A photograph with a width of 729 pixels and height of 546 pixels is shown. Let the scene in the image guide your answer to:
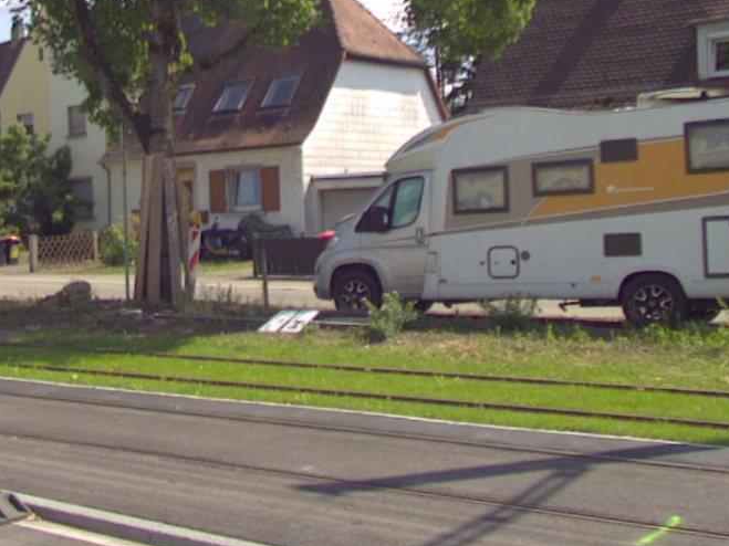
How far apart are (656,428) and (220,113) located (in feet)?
96.9

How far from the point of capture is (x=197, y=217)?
17.8 metres

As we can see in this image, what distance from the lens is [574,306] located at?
1531cm

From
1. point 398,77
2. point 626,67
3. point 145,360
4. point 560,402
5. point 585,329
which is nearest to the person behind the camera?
point 560,402

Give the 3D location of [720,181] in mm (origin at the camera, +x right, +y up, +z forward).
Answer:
(3999, 1043, 13811)

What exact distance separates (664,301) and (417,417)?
5999mm

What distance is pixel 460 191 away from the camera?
15.3 m

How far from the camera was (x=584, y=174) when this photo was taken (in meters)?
14.6

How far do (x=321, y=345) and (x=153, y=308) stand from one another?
13.6ft

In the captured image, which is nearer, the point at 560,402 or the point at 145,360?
the point at 560,402

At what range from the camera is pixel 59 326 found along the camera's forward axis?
15954mm

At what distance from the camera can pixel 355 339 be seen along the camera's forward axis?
13742 mm

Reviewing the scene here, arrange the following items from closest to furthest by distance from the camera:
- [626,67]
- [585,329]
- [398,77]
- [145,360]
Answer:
[145,360] < [585,329] < [626,67] < [398,77]

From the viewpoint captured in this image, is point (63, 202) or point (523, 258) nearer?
point (523, 258)

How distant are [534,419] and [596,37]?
23.1 metres

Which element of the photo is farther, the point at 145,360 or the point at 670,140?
the point at 670,140

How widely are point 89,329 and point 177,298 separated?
5.14 feet

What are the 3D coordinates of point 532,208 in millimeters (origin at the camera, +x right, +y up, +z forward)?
(2066, 817, 14811)

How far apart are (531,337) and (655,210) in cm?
237

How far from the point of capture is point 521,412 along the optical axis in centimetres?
940

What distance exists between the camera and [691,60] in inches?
1130

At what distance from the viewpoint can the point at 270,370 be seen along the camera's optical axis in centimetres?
1200

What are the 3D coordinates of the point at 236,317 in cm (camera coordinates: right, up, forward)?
(-182, -61, 1556)
